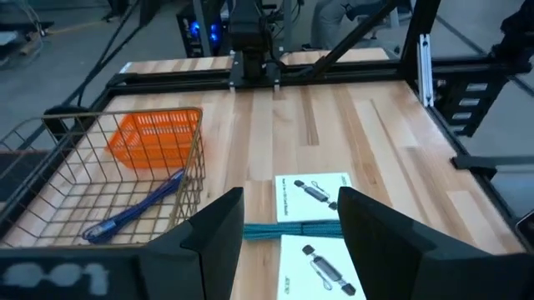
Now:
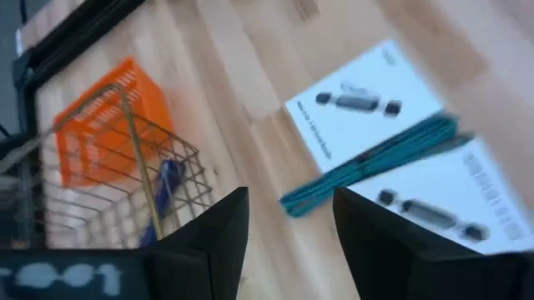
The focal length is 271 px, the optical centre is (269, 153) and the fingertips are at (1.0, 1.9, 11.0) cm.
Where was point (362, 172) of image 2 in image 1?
[301, 231]
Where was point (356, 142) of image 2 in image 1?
[306, 213]
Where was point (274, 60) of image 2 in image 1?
[281, 154]
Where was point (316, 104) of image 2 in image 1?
[293, 184]
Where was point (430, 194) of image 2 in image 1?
[334, 258]
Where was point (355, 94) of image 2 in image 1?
[317, 189]
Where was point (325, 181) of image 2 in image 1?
[276, 226]
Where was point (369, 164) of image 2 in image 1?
[307, 228]
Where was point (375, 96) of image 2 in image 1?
[327, 194]
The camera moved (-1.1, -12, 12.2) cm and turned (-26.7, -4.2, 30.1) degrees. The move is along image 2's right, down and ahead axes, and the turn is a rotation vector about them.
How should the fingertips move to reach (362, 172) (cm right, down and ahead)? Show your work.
In image 1: (301, 231)
Lens distortion: small
With the camera's turn undone = (301, 231) rotated by (26.7, 4.2, -30.1) degrees = (323, 76)
Parallax in y = 76 - 172 = -96 px
Pixels from centre = 76 - 153 = -77 px
Depth = (focal length · move down - pixels from centre · move ahead) / parallax = (271 · (-12) - (-77) · 12.2) / (-96) = (-3252 - (-939.4)) / (-96) = -2312.6 / (-96) = 24.1 cm
Right of the camera = (x - centre x) · depth / focal length = (362 - 269) · 24.1 / 271 = 8.3 cm
Down from the camera = (y - centre y) · depth / focal length = (172 - 153) · 24.1 / 271 = 1.7 cm
From the fingertips = (right, down, depth) - fingertips = (8.3, 1.7, 24.1) - (1.0, 1.9, 11.0) = (7.3, -0.2, 13.1) cm
Between the fingers? no
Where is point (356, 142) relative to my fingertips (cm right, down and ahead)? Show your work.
In image 1: (306, 213)
Lens distortion: small
With the camera's turn undone = (306, 213) rotated by (26.7, 4.2, -30.1) degrees = (319, 57)
Parallax in y = 57 - 142 = -85 px
Pixels from centre = 57 - 153 = -96 px
Depth = (focal length · move down - pixels from centre · move ahead) / parallax = (271 · (-12) - (-96) · 12.2) / (-85) = (-3252 - (-1171.2)) / (-85) = -2080.8 / (-85) = 24.5 cm
Right of the camera = (x - centre x) · depth / focal length = (356 - 269) · 24.5 / 271 = 7.9 cm
Down from the camera = (y - centre y) · depth / focal length = (142 - 153) · 24.5 / 271 = -1.0 cm
From the fingertips = (right, down, depth) - fingertips = (7.9, -1.0, 24.5) - (1.0, 1.9, 11.0) = (6.9, -2.9, 13.5) cm
Between the fingers? no
